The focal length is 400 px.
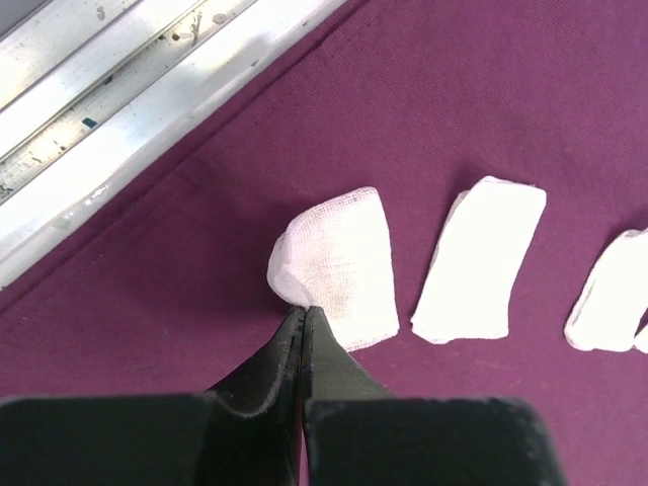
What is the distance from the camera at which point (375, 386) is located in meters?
0.08

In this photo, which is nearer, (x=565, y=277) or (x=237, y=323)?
(x=237, y=323)

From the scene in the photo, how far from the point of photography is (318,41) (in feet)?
0.38

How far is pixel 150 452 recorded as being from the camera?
3.1 cm

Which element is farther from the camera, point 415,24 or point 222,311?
point 222,311

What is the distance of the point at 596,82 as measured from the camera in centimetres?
15.0

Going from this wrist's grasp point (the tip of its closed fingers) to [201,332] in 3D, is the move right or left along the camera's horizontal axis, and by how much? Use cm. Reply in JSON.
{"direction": "left", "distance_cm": 3.9}

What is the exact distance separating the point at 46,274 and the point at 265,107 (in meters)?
0.09

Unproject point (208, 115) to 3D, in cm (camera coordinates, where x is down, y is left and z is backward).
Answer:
(-4.0, 3.7, -11.9)

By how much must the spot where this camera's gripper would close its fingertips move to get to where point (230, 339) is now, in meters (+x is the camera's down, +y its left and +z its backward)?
(0.011, 0.030, -0.001)

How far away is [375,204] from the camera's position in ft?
0.46

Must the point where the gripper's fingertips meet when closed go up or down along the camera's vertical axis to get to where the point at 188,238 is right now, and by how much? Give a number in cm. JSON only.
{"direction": "up", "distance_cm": 2.7}

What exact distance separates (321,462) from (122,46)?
13.1cm

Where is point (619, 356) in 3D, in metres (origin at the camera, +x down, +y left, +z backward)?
(0.065, -0.170, -0.230)

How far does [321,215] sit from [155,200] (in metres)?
0.05

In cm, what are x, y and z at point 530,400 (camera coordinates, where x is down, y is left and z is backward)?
(8.7, -11.3, -22.2)

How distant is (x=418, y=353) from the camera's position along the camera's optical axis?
18.2 centimetres

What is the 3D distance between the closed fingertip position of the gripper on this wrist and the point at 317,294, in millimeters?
8

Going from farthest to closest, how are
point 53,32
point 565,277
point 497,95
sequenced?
1. point 565,277
2. point 497,95
3. point 53,32

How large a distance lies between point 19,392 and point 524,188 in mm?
199

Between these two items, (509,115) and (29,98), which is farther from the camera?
(509,115)

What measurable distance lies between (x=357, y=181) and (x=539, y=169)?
7.8cm

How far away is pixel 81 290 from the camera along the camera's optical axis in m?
0.12

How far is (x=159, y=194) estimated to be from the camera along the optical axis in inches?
4.76

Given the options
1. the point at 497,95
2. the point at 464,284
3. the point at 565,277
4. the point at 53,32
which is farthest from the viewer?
the point at 565,277

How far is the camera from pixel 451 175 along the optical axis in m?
0.15

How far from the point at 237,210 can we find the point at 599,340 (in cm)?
20.2
